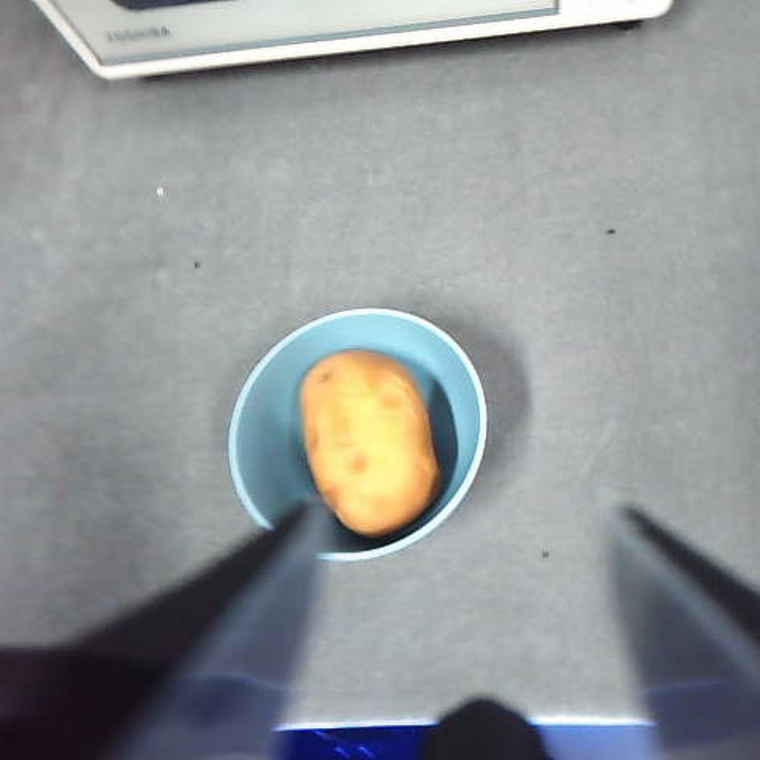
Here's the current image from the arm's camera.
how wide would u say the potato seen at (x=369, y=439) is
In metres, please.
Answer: About 0.06m.
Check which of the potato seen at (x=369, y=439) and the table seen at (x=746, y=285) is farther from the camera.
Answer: The table.
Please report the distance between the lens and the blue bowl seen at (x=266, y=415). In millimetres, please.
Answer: About 347mm.
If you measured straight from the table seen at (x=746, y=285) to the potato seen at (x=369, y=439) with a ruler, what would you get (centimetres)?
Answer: About 22cm.
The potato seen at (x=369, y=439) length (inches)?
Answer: About 4in.
